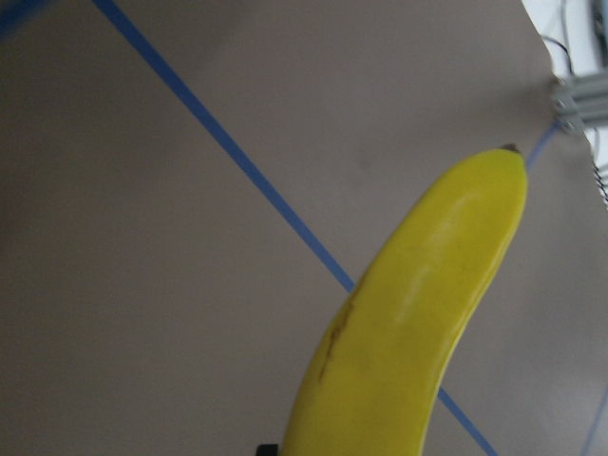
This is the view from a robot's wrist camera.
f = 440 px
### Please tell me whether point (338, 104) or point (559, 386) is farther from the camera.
The farther one is point (559, 386).

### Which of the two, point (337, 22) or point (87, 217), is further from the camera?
Point (337, 22) sits farther back.

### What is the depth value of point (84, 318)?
That's 26.7 cm.

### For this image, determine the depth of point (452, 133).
I'd say 44.2 cm.

